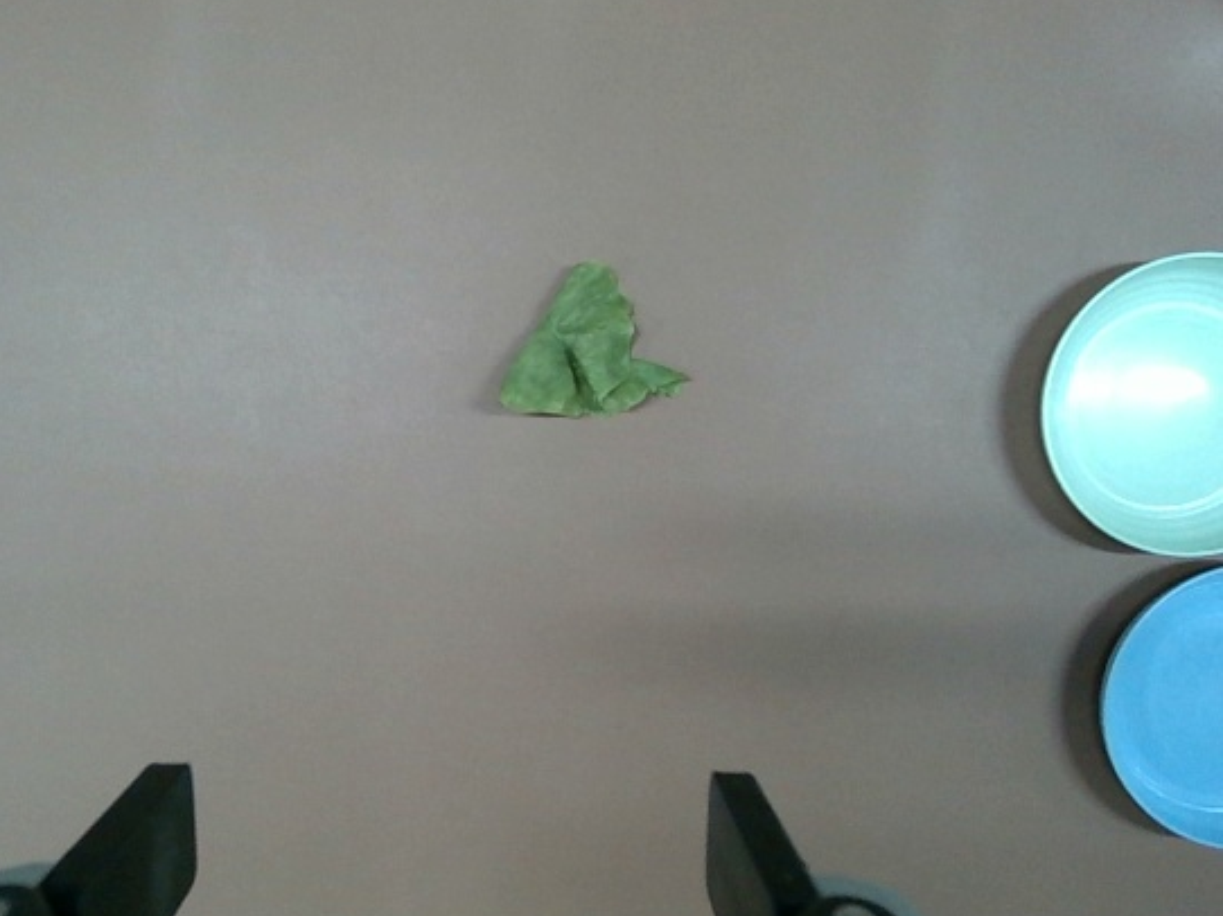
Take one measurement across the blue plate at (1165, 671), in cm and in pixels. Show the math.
Real size ≈ 15.1 cm
Opposite edges: (1162, 599), (1162, 822)
Size in pixels = 822 − 599 = 223 px
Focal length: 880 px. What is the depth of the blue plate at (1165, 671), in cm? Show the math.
Distance from the camera = focal length × real size ÷ size in pixels = 880 × 15.1 ÷ 223 = 59.6 cm
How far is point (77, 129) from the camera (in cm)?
58.9
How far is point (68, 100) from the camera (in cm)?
58.8
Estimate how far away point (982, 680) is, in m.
0.600
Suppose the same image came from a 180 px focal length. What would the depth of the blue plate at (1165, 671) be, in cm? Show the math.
Distance from the camera = focal length × real size ÷ size in pixels = 180 × 15.1 ÷ 223 = 12.2 cm
